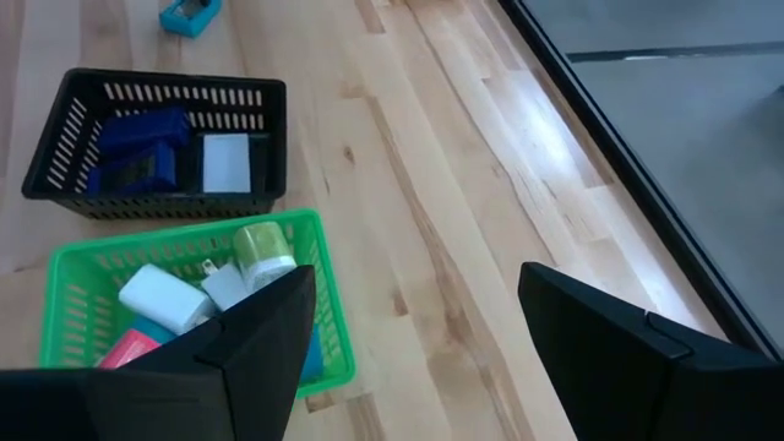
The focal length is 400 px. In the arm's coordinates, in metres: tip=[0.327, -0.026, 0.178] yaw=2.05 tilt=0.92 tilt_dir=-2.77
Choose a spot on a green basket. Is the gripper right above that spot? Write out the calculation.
Green basket: pixel (88, 319)
Going straight down, the gripper lands at: (365, 391)
Offset right in the picture ≈ -0.170 m
Offset up in the picture ≈ 0.030 m
Picture right, in the arm's axes = (cos(yaw), sin(yaw)) = (cos(2.05), sin(2.05)) = (-0.461, 0.887)
Picture up, in the arm's axes = (-sin(yaw), cos(yaw)) = (-0.887, -0.461)
Move = offset right * picture right + offset up * picture up = -0.170 * (-0.461, 0.887) + 0.030 * (-0.887, -0.461) = (0.052, -0.165) m
Goal = tip + move = (0.327, -0.026) + (0.052, -0.165) = (0.379, -0.191) m
Distance to move = sqrt(0.052^2 + (-0.165)^2) = 0.173 m
Lined up (within 0.02 m)? 0.173 >= 0.02, so no
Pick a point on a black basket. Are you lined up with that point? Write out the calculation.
Black basket: pixel (233, 104)
Going straight down, the gripper lands at: (365, 391)
Offset right in the picture ≈ -0.122 m
Offset up in the picture ≈ 0.212 m
Picture right, in the arm's axes = (cos(yaw), sin(yaw)) = (cos(2.05), sin(2.05)) = (-0.461, 0.887)
Picture up, in the arm's axes = (-sin(yaw), cos(yaw)) = (-0.887, -0.461)
Move = offset right * picture right + offset up * picture up = -0.122 * (-0.461, 0.887) + 0.212 * (-0.887, -0.461) = (-0.132, -0.206) m
Goal = tip + move = (0.327, -0.026) + (-0.132, -0.206) = (0.195, -0.232) m
Distance to move = sqrt((-0.132)^2 + (-0.206)^2) = 0.245 m
Lined up (within 0.02 m)? 0.245 >= 0.02, so no
